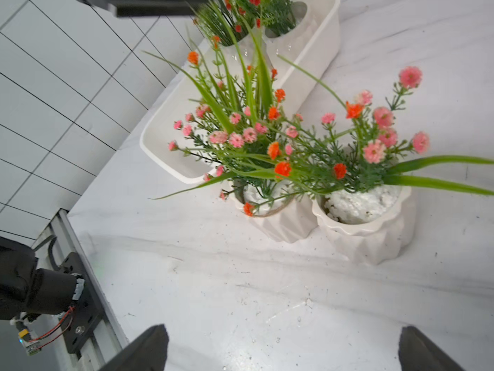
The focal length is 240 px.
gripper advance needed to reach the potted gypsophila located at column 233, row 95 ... 162 mm
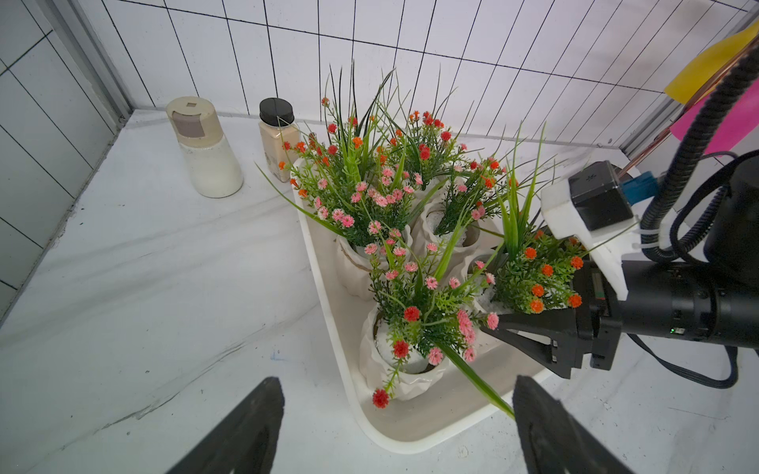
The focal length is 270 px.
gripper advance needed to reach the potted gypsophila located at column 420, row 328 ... 71 mm
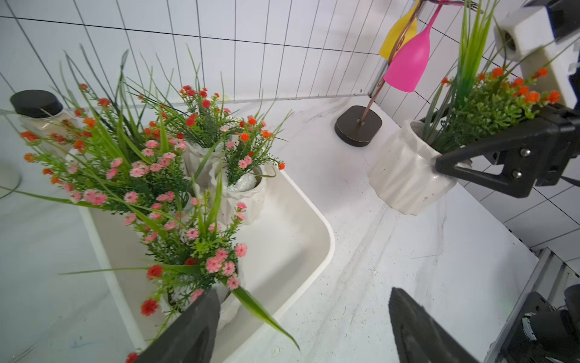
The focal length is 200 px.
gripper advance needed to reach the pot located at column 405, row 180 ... 148 mm
